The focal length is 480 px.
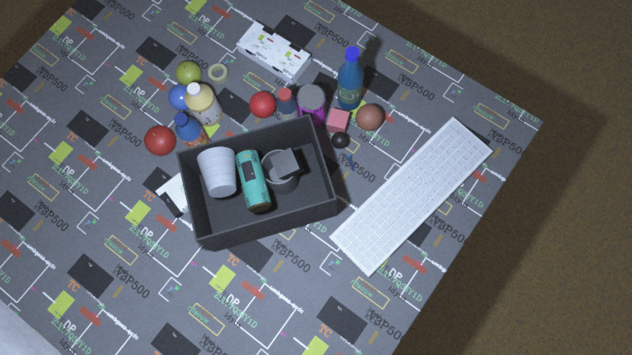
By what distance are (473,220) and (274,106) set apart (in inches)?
21.86

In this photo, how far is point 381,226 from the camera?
1118 mm

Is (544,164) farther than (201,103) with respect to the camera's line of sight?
Yes

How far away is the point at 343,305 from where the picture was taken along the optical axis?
1.09 m

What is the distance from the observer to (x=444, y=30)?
219.0 cm

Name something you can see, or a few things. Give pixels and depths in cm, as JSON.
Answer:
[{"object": "bottle", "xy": [350, 80], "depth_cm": 107.7}, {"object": "ball", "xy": [178, 97], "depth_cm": 118.0}, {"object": "can", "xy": [252, 180], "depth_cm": 102.4}, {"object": "keyboard", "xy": [410, 196], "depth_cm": 113.8}]

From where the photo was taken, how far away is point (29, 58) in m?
1.30

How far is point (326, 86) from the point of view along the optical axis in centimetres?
124.0

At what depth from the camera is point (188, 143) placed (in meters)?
1.12

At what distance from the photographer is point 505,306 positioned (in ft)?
6.04

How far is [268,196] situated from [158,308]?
0.38m

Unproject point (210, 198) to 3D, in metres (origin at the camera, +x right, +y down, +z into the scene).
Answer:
(-0.258, 0.051, 1.167)

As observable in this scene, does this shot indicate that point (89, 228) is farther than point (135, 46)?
No

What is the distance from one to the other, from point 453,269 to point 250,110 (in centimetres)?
112.8

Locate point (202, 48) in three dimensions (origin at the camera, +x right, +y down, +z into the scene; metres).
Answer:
(-0.305, -0.349, 1.289)

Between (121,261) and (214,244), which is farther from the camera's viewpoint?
(121,261)

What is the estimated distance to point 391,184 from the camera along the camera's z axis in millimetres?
1145

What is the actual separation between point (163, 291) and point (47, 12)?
72.86 inches
